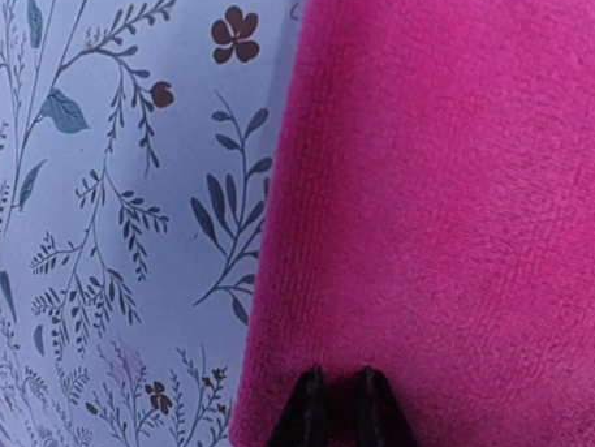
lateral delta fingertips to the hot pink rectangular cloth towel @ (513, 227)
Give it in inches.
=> 1.2 to the right
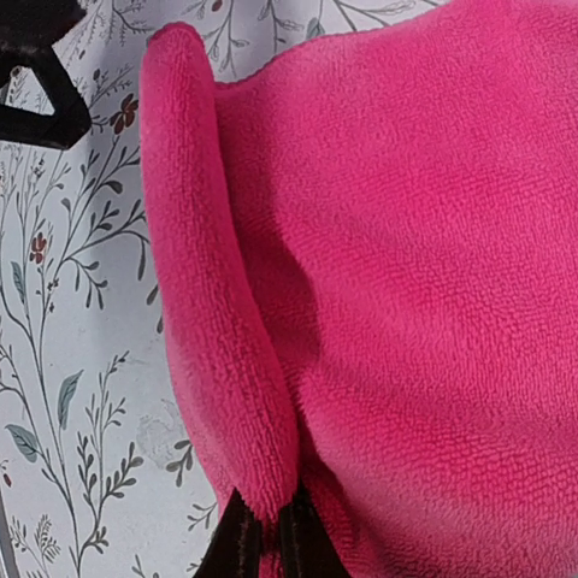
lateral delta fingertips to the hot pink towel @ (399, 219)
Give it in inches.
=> 1.2 to the right
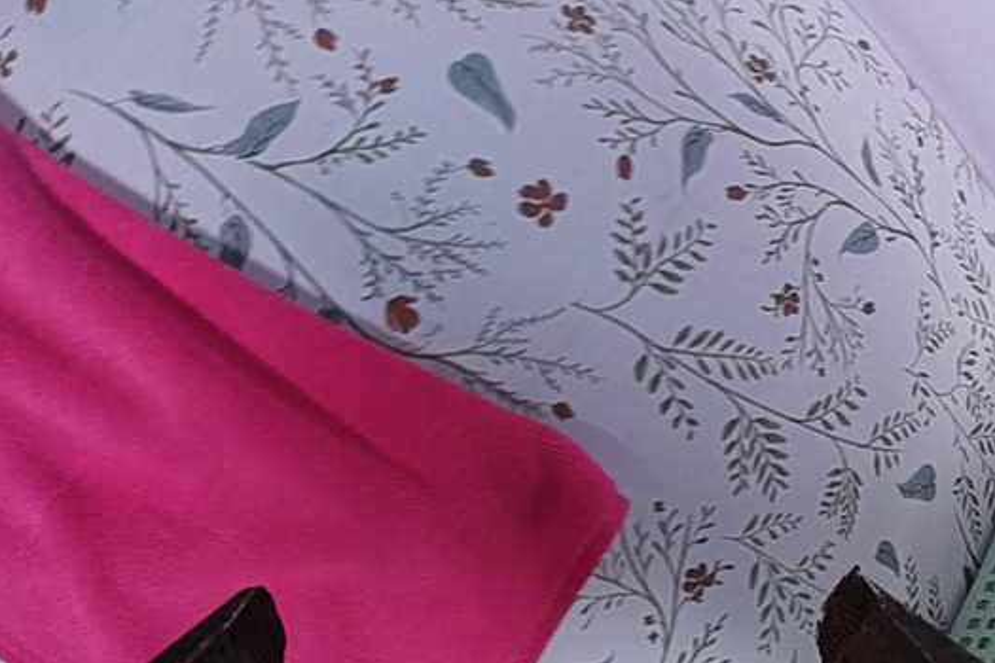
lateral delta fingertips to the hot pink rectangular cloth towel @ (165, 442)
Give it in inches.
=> 4.1 to the left
